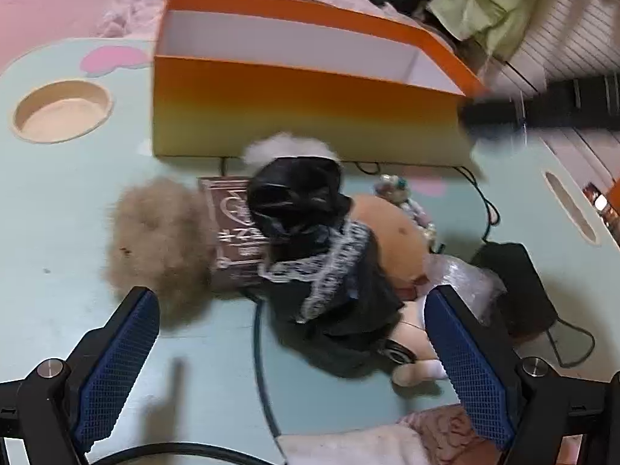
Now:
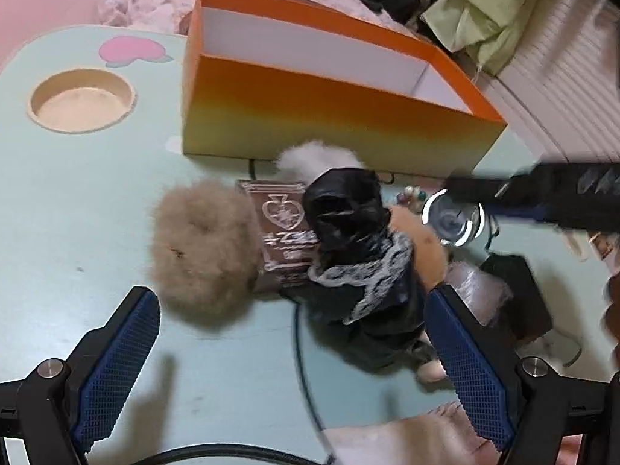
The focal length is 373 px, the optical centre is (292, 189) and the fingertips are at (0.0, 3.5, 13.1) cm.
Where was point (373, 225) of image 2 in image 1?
[324, 216]
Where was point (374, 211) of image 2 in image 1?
[324, 200]
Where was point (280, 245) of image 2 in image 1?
[235, 242]
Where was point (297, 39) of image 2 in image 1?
[273, 33]
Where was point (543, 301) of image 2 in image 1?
[546, 293]
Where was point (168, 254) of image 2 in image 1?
[118, 253]
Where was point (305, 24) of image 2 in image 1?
[282, 18]
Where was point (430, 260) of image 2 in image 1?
[405, 253]
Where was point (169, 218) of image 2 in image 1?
[124, 218]
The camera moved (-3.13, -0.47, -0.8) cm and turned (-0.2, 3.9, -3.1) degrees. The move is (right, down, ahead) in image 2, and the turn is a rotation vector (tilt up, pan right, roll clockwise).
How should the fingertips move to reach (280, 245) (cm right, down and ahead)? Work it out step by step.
Match in image 1: (235, 242)
Lens distortion: small
With the camera's turn undone = (235, 242) rotated by (0.2, -3.9, 3.1) degrees = (206, 237)
Shift in x = 206 − 280 = -74 px
Pixels from centre = 206 − 292 = -86 px
Depth = (focal length × move right − pixels from centre × move ahead) ÷ shift = (373 × (-3.13) − (-86) × (-0.8)) ÷ (-74) = (-1167.49 − 68.8) ÷ (-74) = -1236.29 ÷ (-74) = 16.7 cm
Right of the camera = (x − centre x) × depth ÷ focal length = (280 − 292) × 16.7 ÷ 373 = -0.5 cm
Down from the camera = (y − centre y) × depth ÷ focal length = (245 − 189) × 16.7 ÷ 373 = 2.5 cm
From the fingertips = (right, down, depth) − fingertips = (-0.5, 2.5, 16.7) − (0.0, 3.5, 13.1) = (-0.5, -1.0, 3.6) cm
Between the fingers? no
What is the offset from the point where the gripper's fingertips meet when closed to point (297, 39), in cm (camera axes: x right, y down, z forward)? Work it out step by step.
Match in image 1: (273, 33)
Lens distortion: small
With the camera's turn undone = (273, 33) rotated by (0.2, -3.9, 3.1) degrees = (256, 29)
Shift in x = 256 − 297 = -41 px
Pixels from centre = 256 − 292 = -36 px
Depth = (focal length × move right − pixels from centre × move ahead) ÷ shift = (373 × (-3.13) − (-36) × (-0.8)) ÷ (-41) = (-1167.49 − 28.8) ÷ (-41) = -1196.29 ÷ (-41) = 29.2 cm
Right of the camera ≈ 0.4 cm
Down from the camera ≈ -12.5 cm
From the fingertips = (right, down, depth) − fingertips = (0.4, -12.5, 29.2) − (0.0, 3.5, 13.1) = (0.4, -16.0, 16.1) cm
Between the fingers? no
